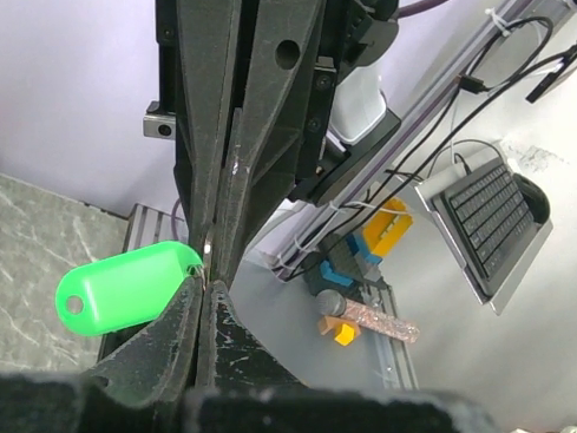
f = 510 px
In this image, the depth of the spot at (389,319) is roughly 39.7 in.
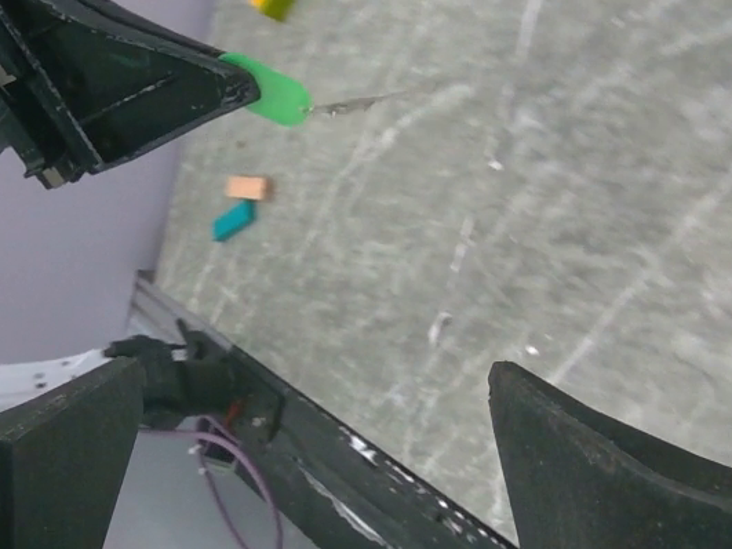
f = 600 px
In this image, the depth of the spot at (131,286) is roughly 34.7 in.
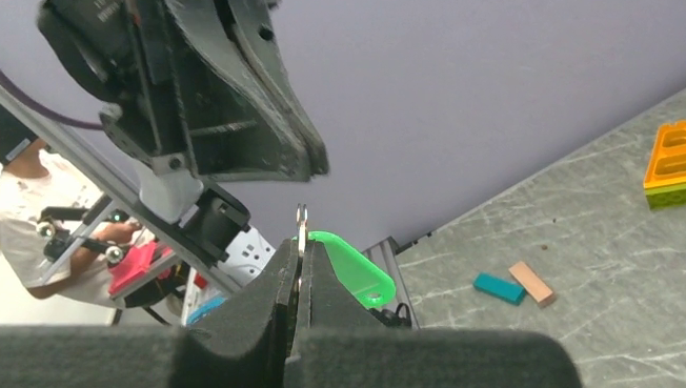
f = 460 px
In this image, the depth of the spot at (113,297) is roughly 55.4 in.
